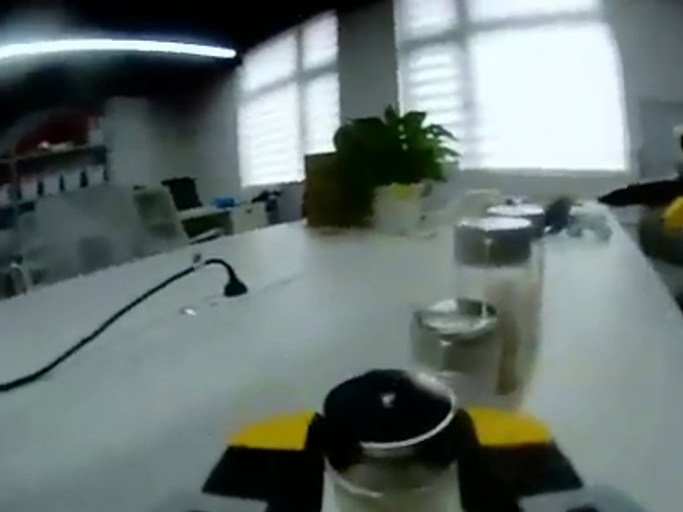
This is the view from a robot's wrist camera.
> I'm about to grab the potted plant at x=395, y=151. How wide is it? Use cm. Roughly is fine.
That'd be about 31 centimeters.
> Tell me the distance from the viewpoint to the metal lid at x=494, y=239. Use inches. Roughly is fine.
Approximately 9 inches.
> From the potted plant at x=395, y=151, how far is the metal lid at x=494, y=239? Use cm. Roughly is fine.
Roughly 85 centimeters in a straight line.
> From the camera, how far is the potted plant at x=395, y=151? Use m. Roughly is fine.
That's 1.01 meters.
